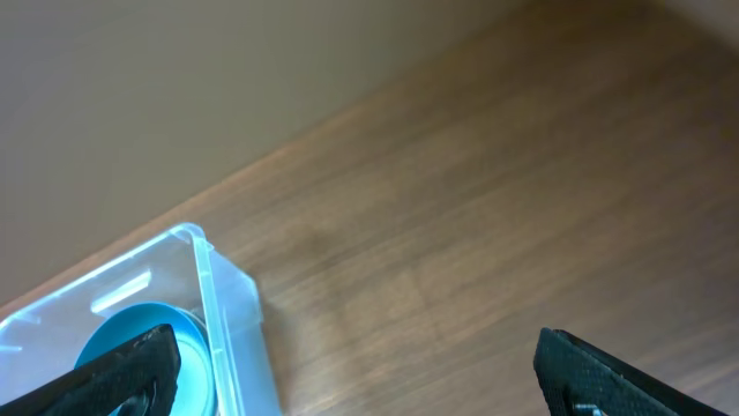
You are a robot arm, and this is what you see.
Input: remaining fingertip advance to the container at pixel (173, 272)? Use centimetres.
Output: 30.6 cm
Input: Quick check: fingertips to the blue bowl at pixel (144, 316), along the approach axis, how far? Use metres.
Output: 0.269 m
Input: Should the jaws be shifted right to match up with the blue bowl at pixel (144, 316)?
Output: no
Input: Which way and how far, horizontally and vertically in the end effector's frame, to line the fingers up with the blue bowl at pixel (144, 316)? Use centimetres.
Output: left 26.1 cm, down 22.6 cm
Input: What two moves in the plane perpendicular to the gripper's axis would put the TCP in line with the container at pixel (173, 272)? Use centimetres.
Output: left 23.6 cm, down 18.9 cm
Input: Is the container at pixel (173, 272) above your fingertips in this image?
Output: yes
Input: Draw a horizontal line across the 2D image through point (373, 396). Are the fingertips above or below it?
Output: above
